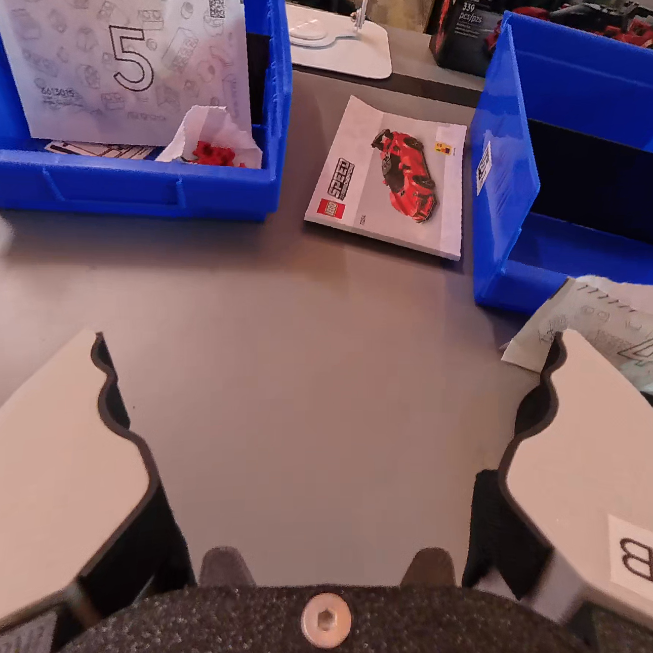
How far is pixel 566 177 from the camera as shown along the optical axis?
348 millimetres

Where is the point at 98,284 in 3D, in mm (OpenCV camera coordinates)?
(-147, -27, 268)

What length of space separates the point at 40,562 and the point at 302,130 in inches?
16.29

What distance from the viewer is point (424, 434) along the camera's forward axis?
24.0cm

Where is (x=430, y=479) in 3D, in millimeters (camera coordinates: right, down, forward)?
(59, 86, 224)

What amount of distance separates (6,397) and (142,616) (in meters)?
0.223

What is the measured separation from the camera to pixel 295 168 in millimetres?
369

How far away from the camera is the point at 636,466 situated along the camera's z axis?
73 mm

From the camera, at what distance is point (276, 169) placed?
0.270 metres

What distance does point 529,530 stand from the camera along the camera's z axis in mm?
63

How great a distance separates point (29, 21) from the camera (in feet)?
0.956

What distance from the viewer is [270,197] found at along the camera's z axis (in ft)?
0.922

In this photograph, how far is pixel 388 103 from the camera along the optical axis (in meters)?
0.465

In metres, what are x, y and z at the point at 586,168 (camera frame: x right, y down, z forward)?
(0.217, -0.131, 0.339)
